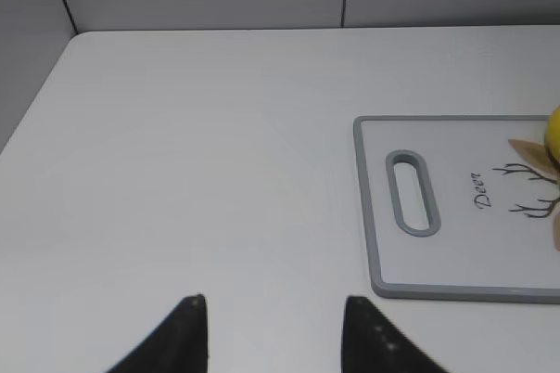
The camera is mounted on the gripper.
Input: State the lateral offset of the grey-rimmed board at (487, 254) with respect to the gripper tips. Tell me briefly.
Output: Roughly 185 mm right.
Input: Along the approach direction, how far must the gripper still advance to reach the grey-rimmed board? Tell me briefly.
Output: 253 mm in the pointing direction.
